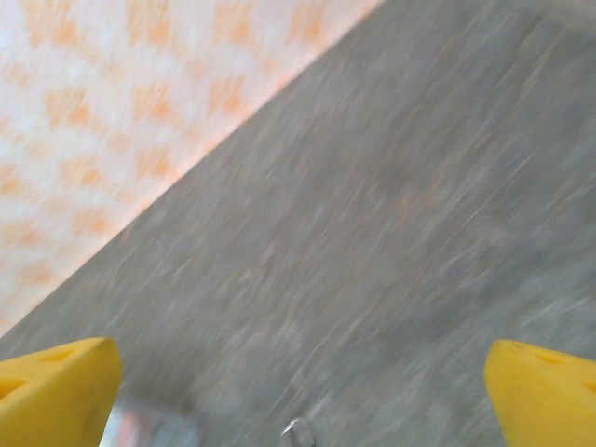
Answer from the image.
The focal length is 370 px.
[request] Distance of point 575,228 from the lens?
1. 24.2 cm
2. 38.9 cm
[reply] 1
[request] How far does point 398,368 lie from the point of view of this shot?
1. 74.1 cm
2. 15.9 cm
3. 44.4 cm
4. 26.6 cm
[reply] 4
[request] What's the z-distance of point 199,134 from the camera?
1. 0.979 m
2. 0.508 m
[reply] 2
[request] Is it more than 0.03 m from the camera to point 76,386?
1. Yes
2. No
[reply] 1
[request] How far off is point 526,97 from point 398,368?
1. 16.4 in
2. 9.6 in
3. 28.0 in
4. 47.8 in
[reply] 2
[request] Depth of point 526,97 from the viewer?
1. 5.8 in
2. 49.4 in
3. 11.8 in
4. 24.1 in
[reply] 3
